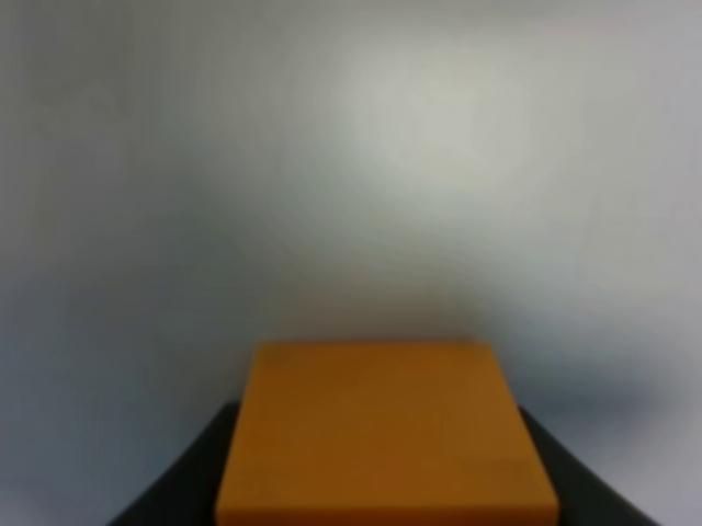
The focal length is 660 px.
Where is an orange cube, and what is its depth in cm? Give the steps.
Pixel: (384, 433)
Edge pixels: (234, 434), (528, 434)
Size in the image = 528 − 234 = 294 px
Physical size ≈ 4.3 cm
Depth = focal length × physical size / size in the image = 660 × 4.3 / 294 = 9.7 cm
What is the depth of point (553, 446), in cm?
10.3
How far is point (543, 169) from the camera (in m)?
0.110
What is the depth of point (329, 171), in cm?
10.7
